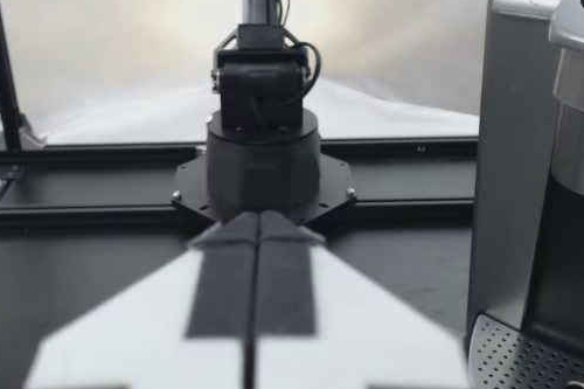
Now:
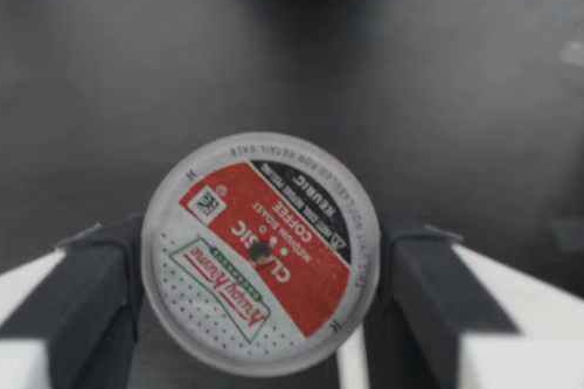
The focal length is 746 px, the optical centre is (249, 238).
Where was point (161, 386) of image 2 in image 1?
out of view
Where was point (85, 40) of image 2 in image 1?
[102, 289]
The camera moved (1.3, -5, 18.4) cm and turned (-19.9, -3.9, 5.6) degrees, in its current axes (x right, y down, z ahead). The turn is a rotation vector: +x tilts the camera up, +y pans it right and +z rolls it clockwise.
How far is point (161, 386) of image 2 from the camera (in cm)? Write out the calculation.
Same point in image 1: out of view, so can't triangulate
Estimated depth ≈ 32.3 cm
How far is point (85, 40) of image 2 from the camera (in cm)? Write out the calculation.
Same point in image 1: (102, 289)
Lens distortion: small
Without the rotation = (102, 289) rotated by (19.9, 3.9, -5.6) degrees = (143, 38)
Parallax in x = 143 − 85 = 58 px
Pixels from centre = 143 − 249 = -106 px
Depth = (focal length × move right − pixels from centre × move ahead) ÷ parallax = (746 × 1.3 − (-106) × 18.4) ÷ 58 = (969.8 − (-1950.4)) ÷ 58 = 2920.2 ÷ 58 = 50.3 cm
